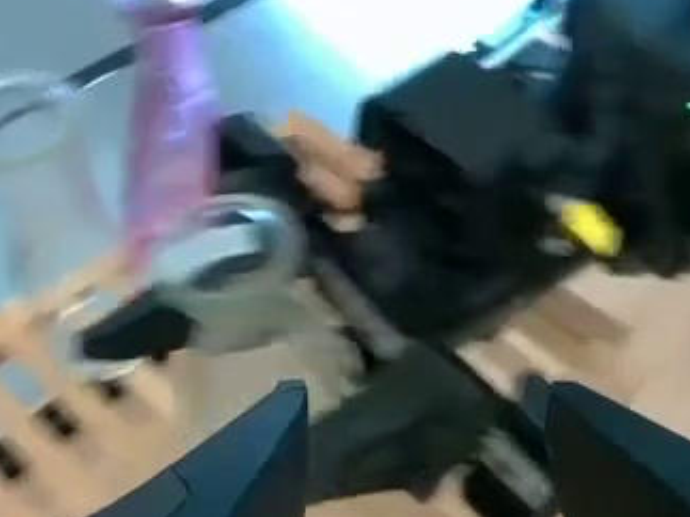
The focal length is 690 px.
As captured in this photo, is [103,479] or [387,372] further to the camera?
[103,479]

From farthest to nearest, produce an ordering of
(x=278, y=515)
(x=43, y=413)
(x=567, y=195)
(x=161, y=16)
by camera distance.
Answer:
(x=43, y=413), (x=161, y=16), (x=567, y=195), (x=278, y=515)

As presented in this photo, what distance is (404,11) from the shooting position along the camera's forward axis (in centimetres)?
244.5

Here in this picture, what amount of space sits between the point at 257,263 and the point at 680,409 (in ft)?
1.502

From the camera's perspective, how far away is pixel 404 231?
22.9 centimetres

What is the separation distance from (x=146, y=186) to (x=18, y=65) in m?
1.988

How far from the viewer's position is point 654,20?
22.5 cm

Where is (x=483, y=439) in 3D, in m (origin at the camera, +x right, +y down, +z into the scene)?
(0.041, 0.053, 0.199)

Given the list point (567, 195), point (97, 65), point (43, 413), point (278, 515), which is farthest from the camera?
point (97, 65)

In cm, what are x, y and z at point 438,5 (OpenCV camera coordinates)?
(33.5, -89.7, 248.5)

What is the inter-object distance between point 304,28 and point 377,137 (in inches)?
87.88

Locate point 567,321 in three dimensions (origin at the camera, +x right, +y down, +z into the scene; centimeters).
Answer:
(12.5, 3.5, 38.3)

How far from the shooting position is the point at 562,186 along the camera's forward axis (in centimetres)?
19.5

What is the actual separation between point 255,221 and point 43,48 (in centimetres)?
217.4

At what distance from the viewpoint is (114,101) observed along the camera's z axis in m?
2.007

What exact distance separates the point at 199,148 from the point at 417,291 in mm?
149

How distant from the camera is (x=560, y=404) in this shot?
0.099 m

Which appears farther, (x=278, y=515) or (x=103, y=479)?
(x=103, y=479)

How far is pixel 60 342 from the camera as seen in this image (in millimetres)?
348

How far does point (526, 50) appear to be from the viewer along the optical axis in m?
0.775

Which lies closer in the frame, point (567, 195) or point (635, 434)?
point (635, 434)

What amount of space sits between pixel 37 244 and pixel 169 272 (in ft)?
0.315

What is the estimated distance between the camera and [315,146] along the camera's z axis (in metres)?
0.446
